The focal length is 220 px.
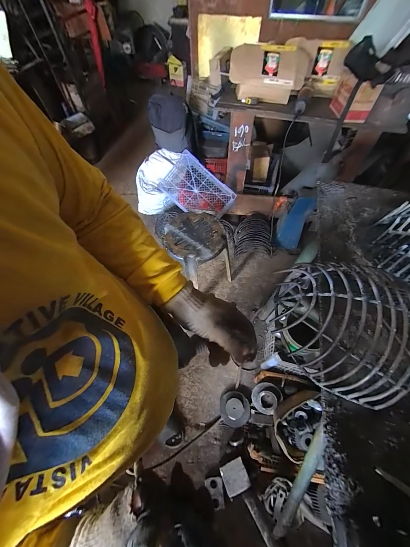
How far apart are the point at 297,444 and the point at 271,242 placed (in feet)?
3.684

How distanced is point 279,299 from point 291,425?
2.612 ft

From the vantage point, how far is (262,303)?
138.8cm

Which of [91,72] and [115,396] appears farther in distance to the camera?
[91,72]

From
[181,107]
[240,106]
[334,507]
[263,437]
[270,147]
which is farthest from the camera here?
[270,147]

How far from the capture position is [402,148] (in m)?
1.268

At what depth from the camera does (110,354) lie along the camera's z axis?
225 millimetres

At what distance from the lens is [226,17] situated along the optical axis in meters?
1.535

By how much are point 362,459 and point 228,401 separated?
84.0 centimetres

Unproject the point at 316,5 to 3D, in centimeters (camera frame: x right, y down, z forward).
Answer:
(75.4, -181.9, 147.6)

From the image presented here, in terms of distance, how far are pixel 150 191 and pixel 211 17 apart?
133.0 centimetres

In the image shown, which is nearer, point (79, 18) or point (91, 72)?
point (79, 18)

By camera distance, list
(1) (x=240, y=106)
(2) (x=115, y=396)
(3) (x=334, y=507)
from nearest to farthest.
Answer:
(2) (x=115, y=396) < (3) (x=334, y=507) < (1) (x=240, y=106)

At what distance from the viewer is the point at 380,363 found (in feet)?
0.951

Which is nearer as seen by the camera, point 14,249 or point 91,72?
point 14,249

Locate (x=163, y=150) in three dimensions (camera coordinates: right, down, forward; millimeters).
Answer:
(-295, -876, 1552)

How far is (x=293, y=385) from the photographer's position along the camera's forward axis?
3.277ft

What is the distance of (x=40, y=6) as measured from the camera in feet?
4.829

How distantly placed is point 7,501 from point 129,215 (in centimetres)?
30.9

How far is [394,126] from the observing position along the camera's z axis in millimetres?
980

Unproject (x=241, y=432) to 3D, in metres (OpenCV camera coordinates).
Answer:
(0.168, 0.732, 1.004)

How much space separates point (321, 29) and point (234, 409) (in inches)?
90.03

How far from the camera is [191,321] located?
310 mm
